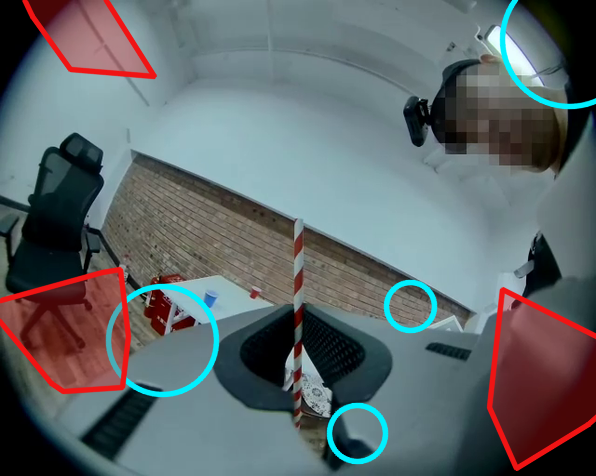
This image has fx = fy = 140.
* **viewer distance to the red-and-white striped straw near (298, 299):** 0.099 m.
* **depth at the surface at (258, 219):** 1.214 m.
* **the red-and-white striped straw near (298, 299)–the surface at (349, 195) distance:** 1.204 m.
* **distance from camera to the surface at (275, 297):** 1.118 m.
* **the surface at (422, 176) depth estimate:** 1.264 m.
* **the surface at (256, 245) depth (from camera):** 1.178 m.
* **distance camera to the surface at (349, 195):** 1.149 m.
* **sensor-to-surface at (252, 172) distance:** 1.126 m.
